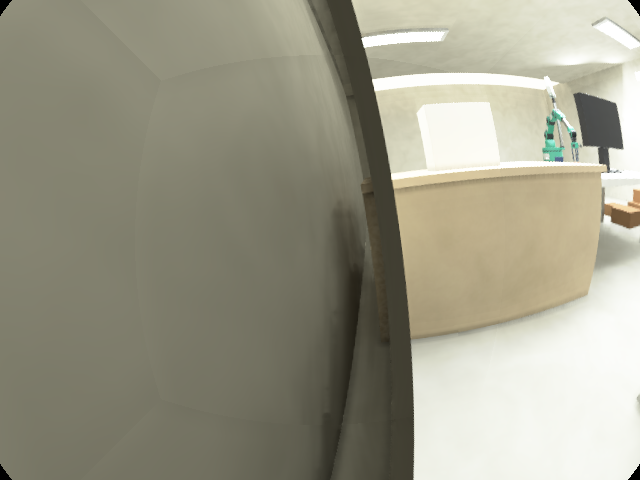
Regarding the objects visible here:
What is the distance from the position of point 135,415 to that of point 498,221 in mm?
1286

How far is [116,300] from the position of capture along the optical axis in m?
0.136

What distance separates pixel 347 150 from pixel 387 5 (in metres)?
1.982

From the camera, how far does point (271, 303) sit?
0.402m

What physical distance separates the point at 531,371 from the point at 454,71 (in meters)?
5.582

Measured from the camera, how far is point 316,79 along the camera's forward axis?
121.9cm

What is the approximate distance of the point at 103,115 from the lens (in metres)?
0.122

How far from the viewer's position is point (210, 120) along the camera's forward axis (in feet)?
0.922

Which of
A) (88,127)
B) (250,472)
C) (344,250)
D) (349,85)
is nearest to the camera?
(88,127)

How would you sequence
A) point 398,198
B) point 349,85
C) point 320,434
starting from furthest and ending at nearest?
point 349,85 → point 398,198 → point 320,434

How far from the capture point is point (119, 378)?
11.6 centimetres

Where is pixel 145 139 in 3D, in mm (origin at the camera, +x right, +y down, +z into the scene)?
(-174, -100, 175)

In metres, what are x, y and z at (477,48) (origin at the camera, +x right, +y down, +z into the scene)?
(2.753, -3.348, 2.468)

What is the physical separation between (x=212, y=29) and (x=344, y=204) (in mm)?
1314

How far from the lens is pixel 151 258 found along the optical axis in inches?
7.10

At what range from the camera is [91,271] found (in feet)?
0.384

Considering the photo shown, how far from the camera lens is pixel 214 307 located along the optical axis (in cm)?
25.8

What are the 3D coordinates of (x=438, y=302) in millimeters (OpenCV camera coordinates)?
(602, 318, 1065)

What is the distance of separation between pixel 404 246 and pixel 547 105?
8088 millimetres

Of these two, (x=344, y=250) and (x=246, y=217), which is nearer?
(x=246, y=217)

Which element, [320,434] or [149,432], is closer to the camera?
[149,432]

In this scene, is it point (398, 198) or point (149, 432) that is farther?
point (398, 198)

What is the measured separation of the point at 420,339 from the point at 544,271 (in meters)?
0.832
